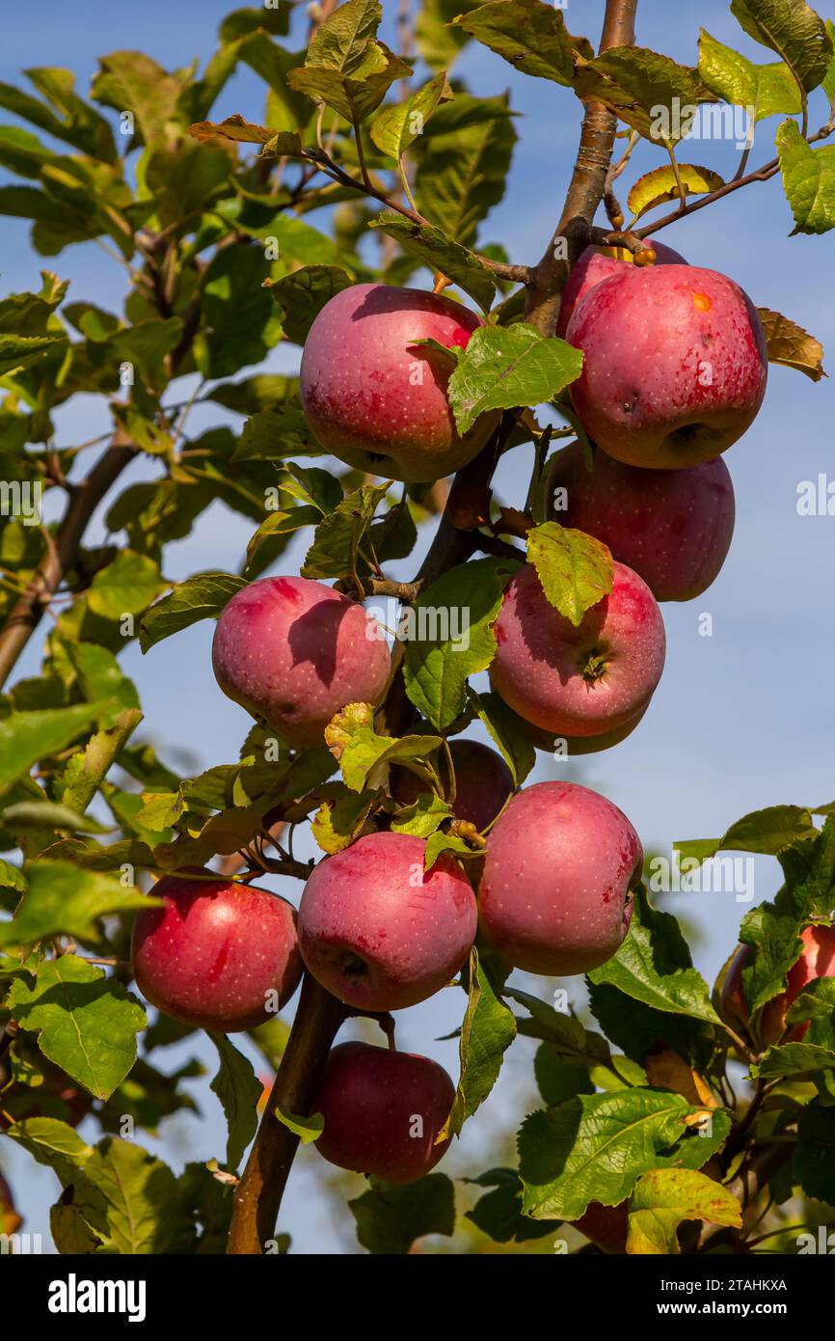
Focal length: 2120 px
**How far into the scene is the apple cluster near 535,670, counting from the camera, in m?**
Roughly 0.77 meters.

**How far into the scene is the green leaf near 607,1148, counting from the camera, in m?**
Roughly 0.85 meters.

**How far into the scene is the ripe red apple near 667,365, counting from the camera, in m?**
Roughly 0.75 meters.

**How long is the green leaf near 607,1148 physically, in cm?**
Around 9 centimeters long.

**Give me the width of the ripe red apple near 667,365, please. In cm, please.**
I'd say 7 centimeters.

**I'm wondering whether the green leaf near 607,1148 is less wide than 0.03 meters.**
no

